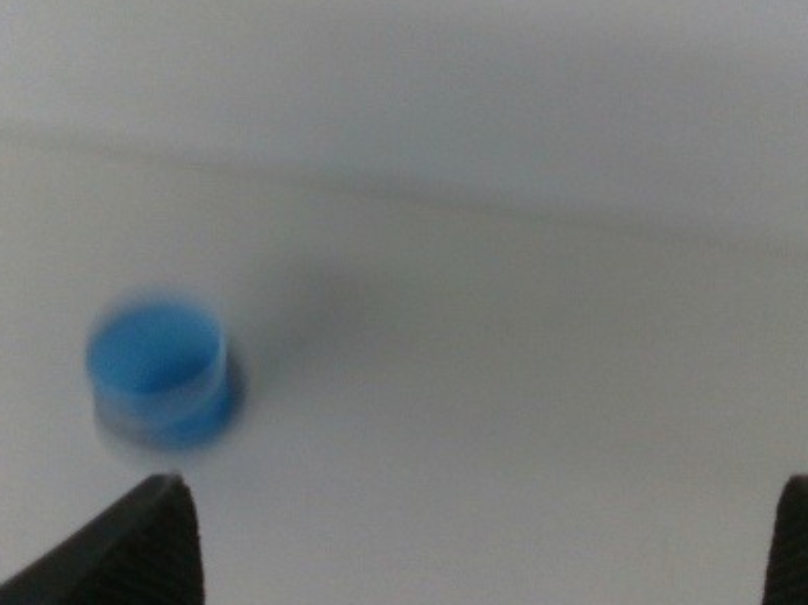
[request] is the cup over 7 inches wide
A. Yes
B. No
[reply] B. No
